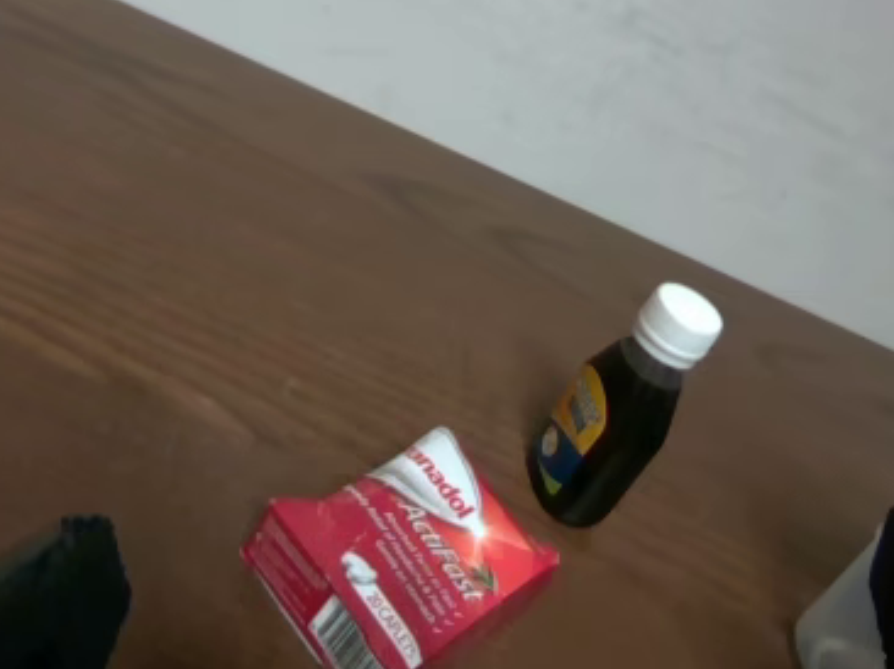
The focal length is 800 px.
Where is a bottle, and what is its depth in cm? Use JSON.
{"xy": [597, 443], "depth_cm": 32.5}
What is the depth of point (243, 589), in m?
0.263
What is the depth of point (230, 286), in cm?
38.2
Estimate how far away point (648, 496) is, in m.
0.387
